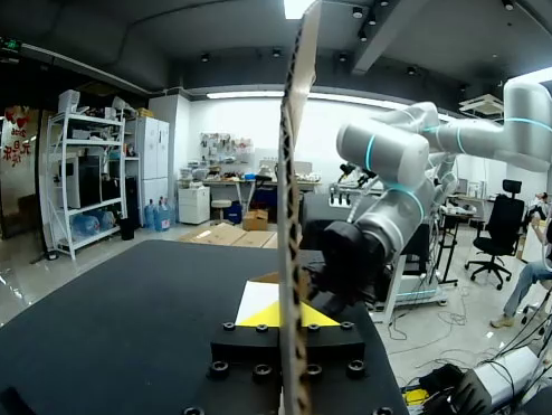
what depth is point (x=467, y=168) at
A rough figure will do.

approximately 4.8m

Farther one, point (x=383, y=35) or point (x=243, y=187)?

point (x=243, y=187)

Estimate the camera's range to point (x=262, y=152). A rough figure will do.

approximately 5.0m

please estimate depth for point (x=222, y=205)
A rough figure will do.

approximately 4.0m

